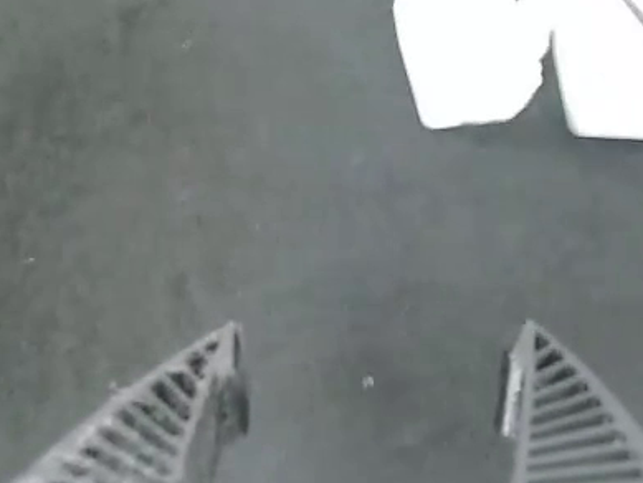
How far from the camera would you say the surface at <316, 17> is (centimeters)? 23.1 centimeters
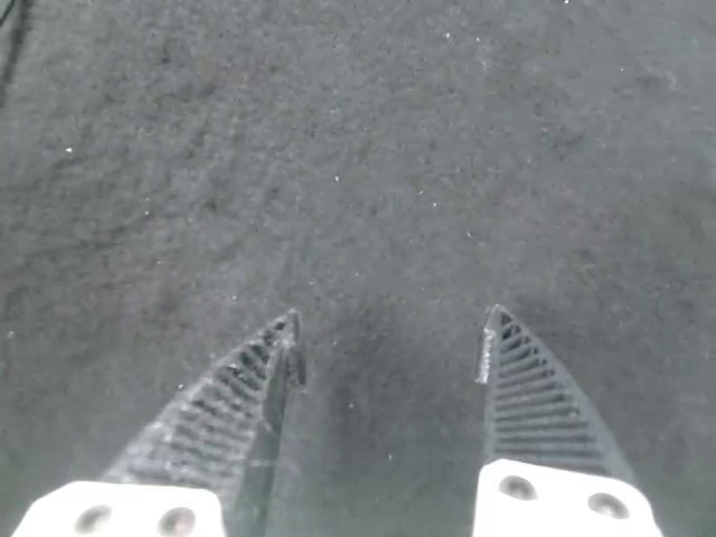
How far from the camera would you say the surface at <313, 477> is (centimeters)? 14.3 centimeters
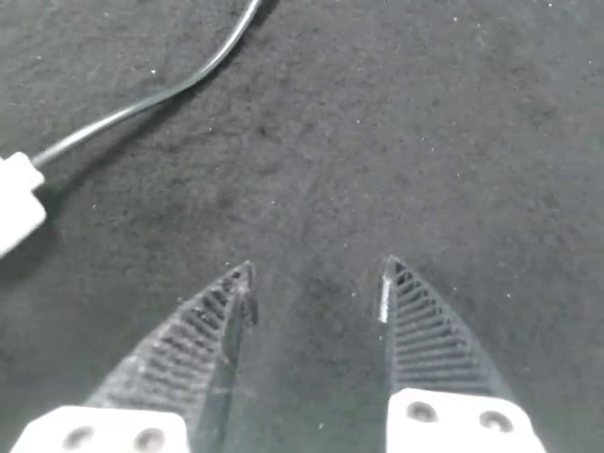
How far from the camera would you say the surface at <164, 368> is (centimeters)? 8.9 centimeters
